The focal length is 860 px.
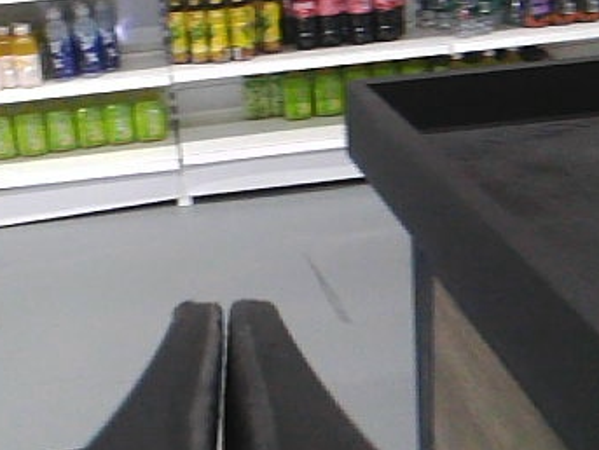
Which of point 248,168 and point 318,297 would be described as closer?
point 318,297

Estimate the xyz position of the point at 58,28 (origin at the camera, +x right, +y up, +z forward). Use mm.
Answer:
(-732, 595, 2544)

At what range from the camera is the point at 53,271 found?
7.591 feet

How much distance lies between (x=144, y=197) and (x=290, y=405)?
8.599 feet

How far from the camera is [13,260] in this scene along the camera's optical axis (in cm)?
239.6

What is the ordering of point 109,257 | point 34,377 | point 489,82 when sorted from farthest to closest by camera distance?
point 109,257, point 34,377, point 489,82

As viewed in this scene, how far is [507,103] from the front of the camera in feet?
3.684

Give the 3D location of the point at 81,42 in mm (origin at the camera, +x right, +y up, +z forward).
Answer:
(-669, 558, 2575)

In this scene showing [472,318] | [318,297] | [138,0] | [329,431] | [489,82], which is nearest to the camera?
[329,431]

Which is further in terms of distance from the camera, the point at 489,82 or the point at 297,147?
the point at 297,147

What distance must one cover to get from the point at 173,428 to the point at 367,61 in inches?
105.59

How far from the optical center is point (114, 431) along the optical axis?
8.4cm

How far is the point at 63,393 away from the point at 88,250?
706 millimetres

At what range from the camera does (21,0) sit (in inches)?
96.77

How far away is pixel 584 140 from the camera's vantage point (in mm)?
1041

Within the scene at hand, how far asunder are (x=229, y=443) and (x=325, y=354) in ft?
5.899

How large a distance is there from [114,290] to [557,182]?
1.478m

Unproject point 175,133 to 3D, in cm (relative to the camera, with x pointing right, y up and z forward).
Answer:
(-41.9, 30.7, 288.2)

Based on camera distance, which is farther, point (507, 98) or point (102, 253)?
point (102, 253)

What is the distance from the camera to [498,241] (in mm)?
673

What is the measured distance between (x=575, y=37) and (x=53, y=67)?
1.618 meters

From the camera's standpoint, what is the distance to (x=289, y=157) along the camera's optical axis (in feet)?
8.861

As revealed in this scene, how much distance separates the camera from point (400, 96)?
1.093 m
